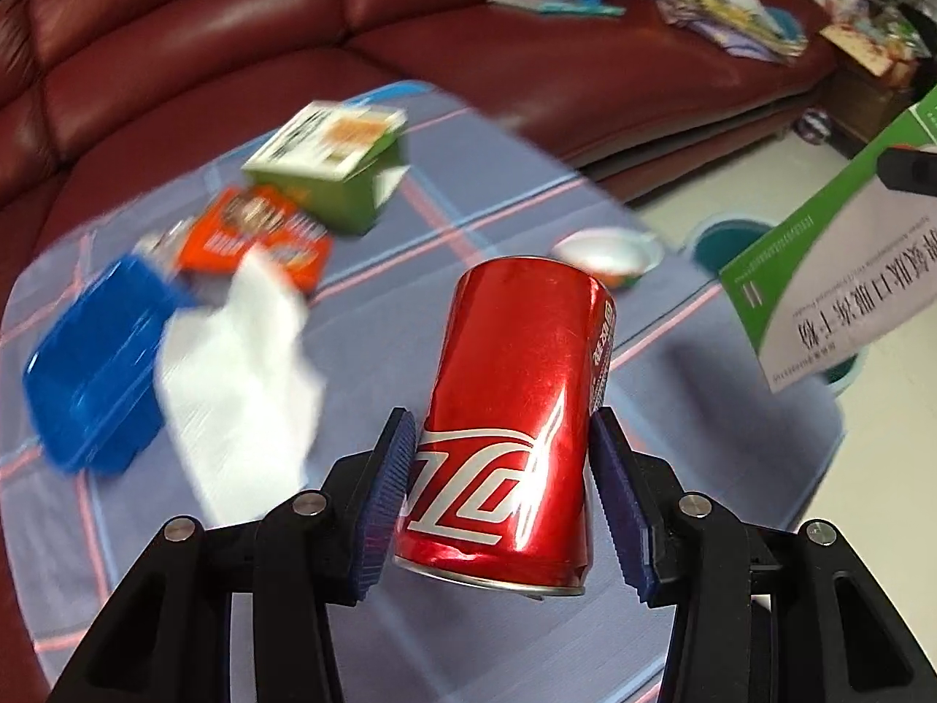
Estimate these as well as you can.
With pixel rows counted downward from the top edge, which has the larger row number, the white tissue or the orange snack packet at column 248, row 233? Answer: the white tissue
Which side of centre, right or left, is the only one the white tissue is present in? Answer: left
